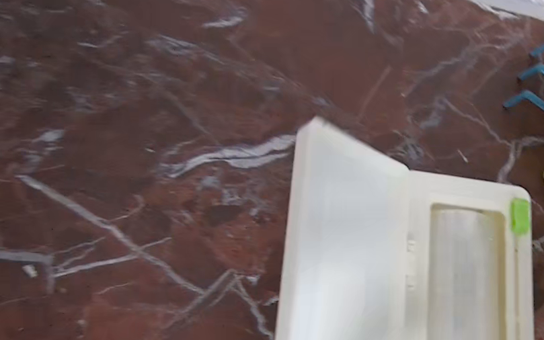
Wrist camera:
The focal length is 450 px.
[INFO] depth to pixel (x=218, y=55) (millimetres): 410
[INFO] pixel (x=218, y=55) → pixel (x=273, y=209) length (millimetres): 128
[INFO] pixel (x=35, y=133) z-depth (millimetres): 385
[INFO] camera range to pixel (x=151, y=138) (millimetres): 382
[INFO] distance from camera to pixel (x=181, y=177) (millimetres): 370
[INFO] pixel (x=35, y=133) / pixel (x=181, y=177) distance (millimetres): 99
[INFO] measured distance pixel (x=183, y=174) to pixel (x=39, y=276) (millimetres): 109
